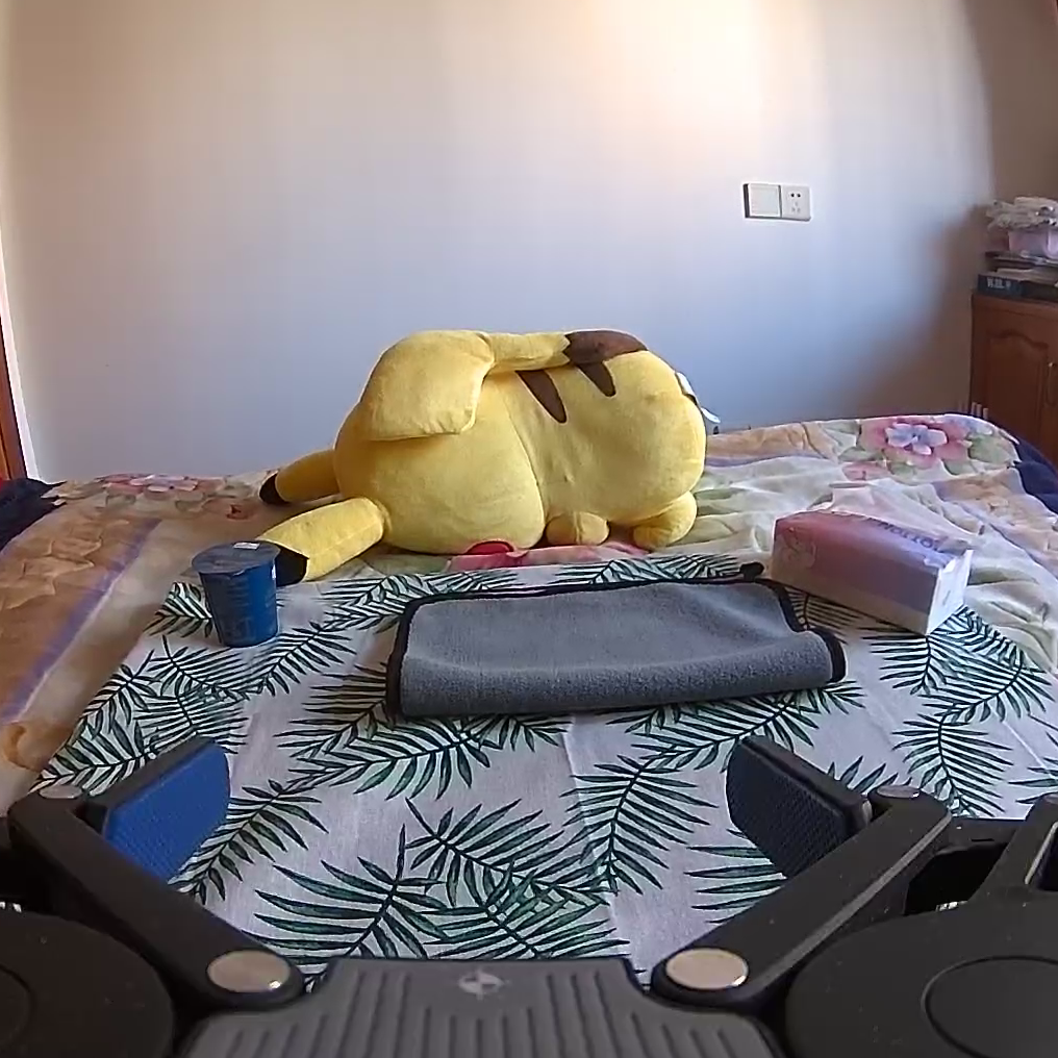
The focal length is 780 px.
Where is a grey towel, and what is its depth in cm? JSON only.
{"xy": [588, 649], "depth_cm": 51.4}
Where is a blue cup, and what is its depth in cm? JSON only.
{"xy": [235, 573], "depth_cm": 53.9}
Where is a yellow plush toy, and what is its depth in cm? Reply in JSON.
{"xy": [473, 437], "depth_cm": 73.2}
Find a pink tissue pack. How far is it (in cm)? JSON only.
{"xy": [906, 578], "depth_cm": 51.6}
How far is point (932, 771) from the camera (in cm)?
37.2
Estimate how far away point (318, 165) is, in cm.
153.6
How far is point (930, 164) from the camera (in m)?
1.52
